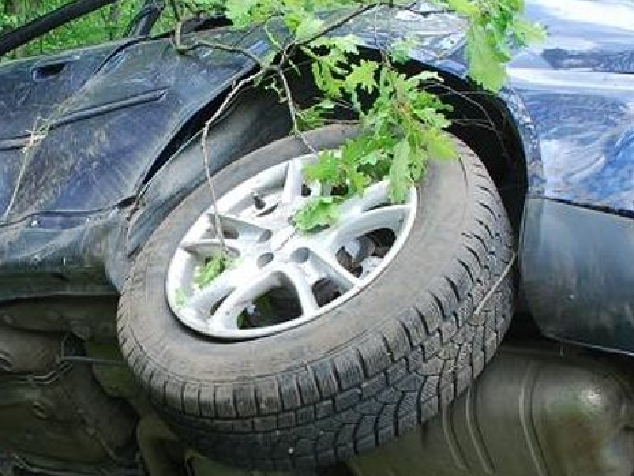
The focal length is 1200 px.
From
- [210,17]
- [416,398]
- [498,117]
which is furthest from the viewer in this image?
[210,17]

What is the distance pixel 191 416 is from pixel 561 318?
0.68 meters

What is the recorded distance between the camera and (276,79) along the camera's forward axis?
9.13ft

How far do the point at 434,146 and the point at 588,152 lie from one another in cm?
30

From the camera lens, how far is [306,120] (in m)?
2.59

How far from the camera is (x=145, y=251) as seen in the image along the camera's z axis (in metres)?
2.55

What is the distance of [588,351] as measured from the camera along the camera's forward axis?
2218 millimetres

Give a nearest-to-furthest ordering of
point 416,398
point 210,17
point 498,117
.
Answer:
point 416,398, point 498,117, point 210,17

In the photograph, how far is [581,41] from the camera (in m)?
2.63

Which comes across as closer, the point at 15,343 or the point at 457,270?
the point at 457,270

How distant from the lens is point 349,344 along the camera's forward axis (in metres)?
2.06

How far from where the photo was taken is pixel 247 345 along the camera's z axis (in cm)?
217

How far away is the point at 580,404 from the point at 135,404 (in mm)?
1086

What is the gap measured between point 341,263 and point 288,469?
42 cm

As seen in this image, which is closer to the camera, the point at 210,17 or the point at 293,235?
the point at 293,235

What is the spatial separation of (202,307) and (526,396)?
63 centimetres

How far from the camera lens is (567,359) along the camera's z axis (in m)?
2.21

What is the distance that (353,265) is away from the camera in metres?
2.44

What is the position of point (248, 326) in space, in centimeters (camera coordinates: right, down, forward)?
(-14, 18, 246)

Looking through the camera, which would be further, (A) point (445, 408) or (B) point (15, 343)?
(B) point (15, 343)

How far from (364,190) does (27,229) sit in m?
0.90

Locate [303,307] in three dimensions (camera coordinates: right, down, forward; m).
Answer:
(-0.03, 0.13, 2.26)

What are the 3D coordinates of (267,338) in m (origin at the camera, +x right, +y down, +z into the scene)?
(-0.09, 0.18, 2.17)
